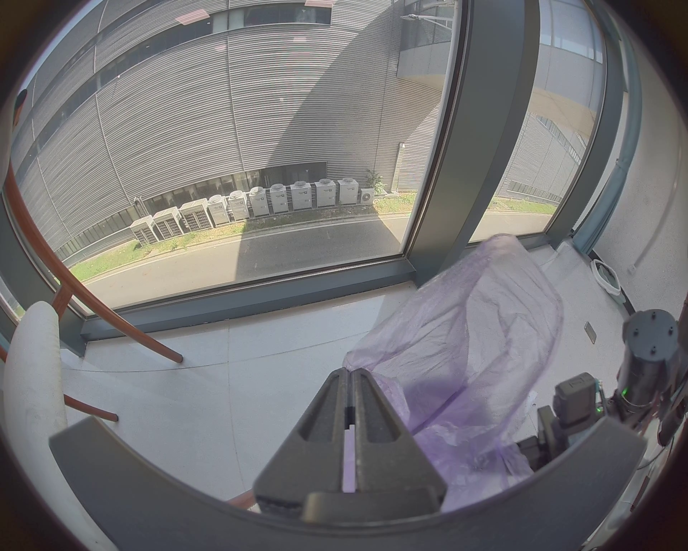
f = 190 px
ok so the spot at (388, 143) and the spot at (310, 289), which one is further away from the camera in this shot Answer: The spot at (310, 289)
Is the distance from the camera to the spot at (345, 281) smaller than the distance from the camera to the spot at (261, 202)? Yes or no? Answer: No
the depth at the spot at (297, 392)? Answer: 400 millimeters
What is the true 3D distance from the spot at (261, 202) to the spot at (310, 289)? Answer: 275 millimeters
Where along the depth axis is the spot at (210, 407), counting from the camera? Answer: 342 millimeters
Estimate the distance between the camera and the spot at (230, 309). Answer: 482 millimeters
